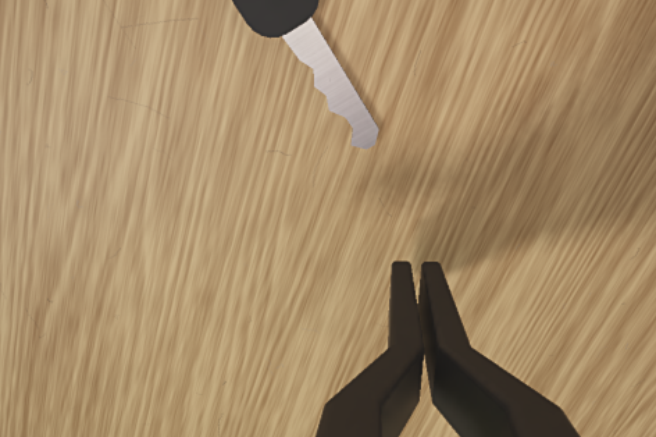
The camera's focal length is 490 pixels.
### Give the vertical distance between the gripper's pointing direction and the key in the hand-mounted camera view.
up by 2.6 inches

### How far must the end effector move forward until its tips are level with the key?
around 0.4 inches

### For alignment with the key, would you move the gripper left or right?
left

